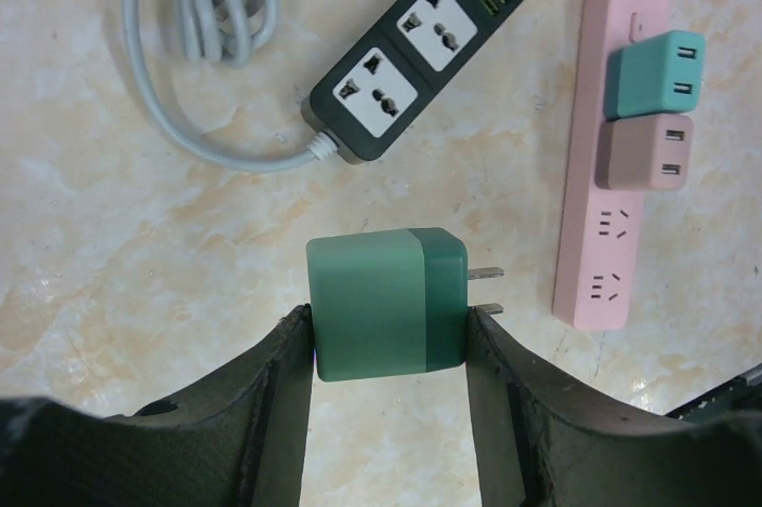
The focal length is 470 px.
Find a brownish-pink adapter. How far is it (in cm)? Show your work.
Location: (643, 155)
Opposite edges: (599, 149), (690, 154)
Apparent size = sqrt((690 - 599)^2 + (154 - 149)^2) = 91 px
Real size: about 4.9 cm
Distance = focal length * real size / apparent size = 470 * 4.9 / 91 = 25.3 cm
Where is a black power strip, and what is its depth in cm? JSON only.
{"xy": [402, 76], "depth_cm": 24.5}
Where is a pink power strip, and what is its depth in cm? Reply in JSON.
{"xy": [606, 205], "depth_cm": 29.8}
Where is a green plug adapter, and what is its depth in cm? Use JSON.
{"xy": [386, 297], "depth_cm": 12.9}
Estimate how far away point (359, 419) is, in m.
0.30
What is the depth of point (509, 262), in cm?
31.6
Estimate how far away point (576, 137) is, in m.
0.31
